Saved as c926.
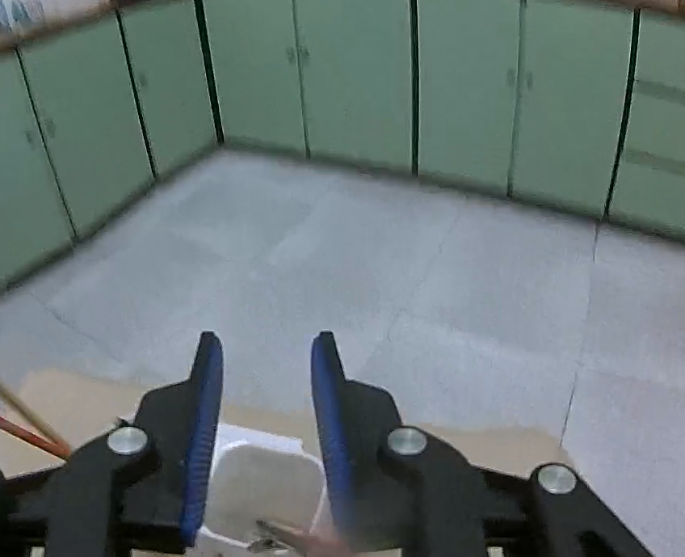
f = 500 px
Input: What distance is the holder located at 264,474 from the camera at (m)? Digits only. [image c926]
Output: 0.31
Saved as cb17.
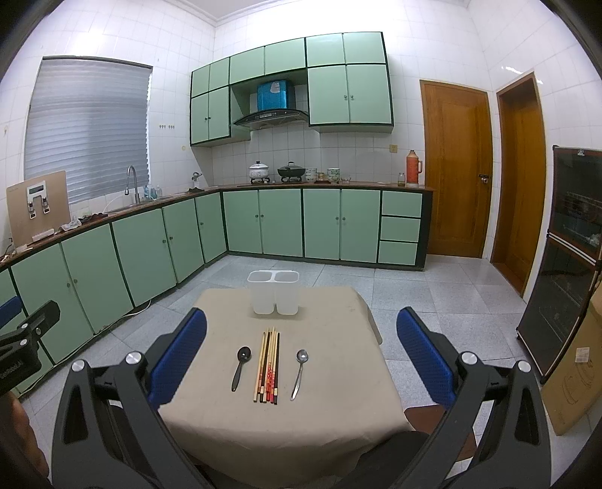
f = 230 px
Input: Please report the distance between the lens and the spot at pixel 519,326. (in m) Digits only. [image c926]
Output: 1.27
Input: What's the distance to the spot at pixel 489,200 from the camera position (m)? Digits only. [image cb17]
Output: 1.98
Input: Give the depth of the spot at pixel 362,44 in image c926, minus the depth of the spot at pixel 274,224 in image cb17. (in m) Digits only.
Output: -0.73
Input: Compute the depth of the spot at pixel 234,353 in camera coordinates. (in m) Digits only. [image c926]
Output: 1.23
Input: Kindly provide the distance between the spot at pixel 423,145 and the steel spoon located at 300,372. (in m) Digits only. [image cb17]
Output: 2.49
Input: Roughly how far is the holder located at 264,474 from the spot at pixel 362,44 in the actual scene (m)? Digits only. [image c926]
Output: 1.61
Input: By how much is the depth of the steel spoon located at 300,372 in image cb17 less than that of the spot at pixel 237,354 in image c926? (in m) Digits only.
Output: 0.75
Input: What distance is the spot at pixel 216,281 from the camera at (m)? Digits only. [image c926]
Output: 1.45
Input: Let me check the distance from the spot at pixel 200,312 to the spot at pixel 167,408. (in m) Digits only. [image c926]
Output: 1.31
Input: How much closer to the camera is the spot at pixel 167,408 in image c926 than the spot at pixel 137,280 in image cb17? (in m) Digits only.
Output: 1.35
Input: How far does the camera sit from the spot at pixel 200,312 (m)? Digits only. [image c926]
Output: 1.35
